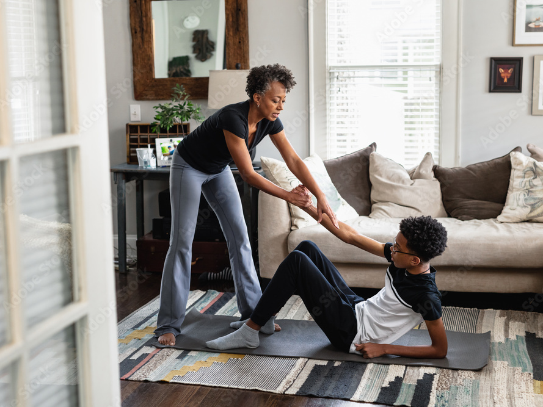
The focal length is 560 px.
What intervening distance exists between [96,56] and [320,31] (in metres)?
3.13

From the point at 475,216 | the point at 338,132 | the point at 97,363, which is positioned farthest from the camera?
the point at 338,132

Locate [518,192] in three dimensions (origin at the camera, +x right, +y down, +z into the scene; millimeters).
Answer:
(1463, -65, 3311)

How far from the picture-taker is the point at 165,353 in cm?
252

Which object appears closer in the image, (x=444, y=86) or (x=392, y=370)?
(x=392, y=370)

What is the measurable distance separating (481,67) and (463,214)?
107 cm

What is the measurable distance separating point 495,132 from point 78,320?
3.44 meters

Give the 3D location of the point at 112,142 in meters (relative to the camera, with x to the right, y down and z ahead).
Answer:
(-1.25, -0.48, 4.38)

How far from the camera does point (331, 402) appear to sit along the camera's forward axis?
2.06m

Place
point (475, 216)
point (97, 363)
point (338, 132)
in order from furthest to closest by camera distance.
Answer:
point (338, 132) > point (475, 216) > point (97, 363)

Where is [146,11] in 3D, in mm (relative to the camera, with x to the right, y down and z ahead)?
(-921, -1416, 4104)

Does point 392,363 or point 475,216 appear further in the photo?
point 475,216

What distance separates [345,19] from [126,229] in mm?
2196

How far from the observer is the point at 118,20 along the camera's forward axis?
4193mm

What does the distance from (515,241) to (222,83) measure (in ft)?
6.77

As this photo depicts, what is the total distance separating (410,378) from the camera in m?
2.21

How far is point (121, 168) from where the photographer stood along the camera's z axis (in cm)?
385

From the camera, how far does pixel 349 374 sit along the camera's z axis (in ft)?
7.42

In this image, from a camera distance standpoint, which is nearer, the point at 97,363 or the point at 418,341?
the point at 97,363

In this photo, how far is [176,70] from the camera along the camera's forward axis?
163 inches

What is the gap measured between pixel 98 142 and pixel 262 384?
1.45 m

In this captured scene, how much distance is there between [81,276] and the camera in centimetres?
104

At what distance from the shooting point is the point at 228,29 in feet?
13.2
